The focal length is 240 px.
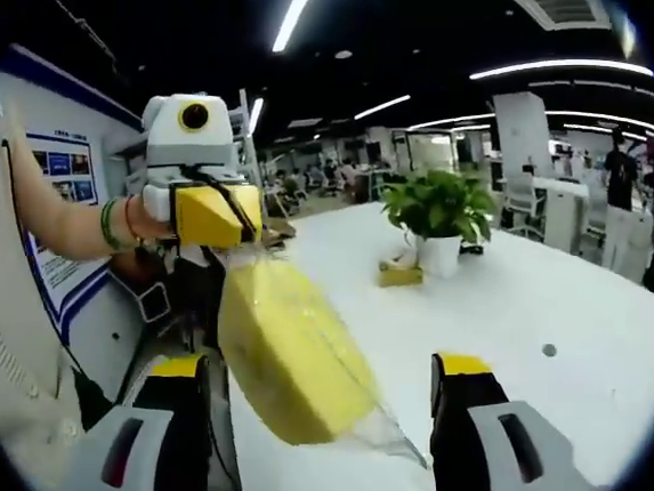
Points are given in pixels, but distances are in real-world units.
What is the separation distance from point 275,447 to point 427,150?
6.230 meters

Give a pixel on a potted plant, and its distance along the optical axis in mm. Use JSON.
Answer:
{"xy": [441, 210], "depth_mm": 583}

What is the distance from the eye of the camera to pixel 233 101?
11.268ft

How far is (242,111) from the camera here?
184.5cm

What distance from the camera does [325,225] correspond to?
1513 mm

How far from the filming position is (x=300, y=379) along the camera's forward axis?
0.222ft

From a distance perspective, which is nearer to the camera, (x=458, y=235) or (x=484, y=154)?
(x=458, y=235)

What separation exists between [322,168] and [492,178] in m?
4.034

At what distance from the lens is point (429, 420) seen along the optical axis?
278mm

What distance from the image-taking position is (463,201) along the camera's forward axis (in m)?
0.579

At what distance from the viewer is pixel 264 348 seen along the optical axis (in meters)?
0.076

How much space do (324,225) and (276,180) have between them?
177.22 inches

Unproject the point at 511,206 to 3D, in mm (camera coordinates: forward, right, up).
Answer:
(2595, 2571, 564)

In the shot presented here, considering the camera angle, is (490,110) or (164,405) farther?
(490,110)

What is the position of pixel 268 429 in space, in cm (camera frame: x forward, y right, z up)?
(30.5, -9.4, -30.6)

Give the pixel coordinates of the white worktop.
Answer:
[546,313]

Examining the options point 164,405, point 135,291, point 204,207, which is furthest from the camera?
point 135,291

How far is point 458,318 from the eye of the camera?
19.50 inches

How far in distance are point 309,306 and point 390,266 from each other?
0.621 m
